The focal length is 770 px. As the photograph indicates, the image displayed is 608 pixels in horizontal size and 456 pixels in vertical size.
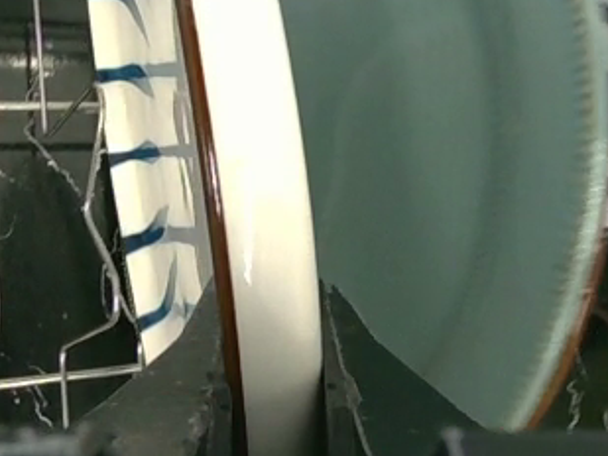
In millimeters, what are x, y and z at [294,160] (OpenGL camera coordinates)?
(-1, 8, -92)

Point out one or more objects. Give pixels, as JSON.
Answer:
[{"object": "white striped plate", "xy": [170, 113]}, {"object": "pale green-blue plate", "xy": [441, 113]}]

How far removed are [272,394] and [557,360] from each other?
8.3cm

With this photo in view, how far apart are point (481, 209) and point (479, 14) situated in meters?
0.043

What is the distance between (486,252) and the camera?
167 mm

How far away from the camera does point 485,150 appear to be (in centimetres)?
16.7

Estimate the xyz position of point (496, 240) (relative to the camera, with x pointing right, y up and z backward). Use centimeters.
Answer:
(4.1, -0.3, -16.4)

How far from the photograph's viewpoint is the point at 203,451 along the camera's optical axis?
7.3 cm

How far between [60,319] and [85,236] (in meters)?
0.036

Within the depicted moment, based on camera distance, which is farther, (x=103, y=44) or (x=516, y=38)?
(x=103, y=44)

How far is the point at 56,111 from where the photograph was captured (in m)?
0.334

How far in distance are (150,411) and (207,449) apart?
0.014 meters

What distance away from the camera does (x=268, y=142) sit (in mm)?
91

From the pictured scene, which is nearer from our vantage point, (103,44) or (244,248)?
(244,248)

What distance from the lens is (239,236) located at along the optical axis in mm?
90

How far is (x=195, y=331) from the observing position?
0.371 ft

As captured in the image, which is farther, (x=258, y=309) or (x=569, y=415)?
(x=569, y=415)

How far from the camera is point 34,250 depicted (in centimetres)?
31.8
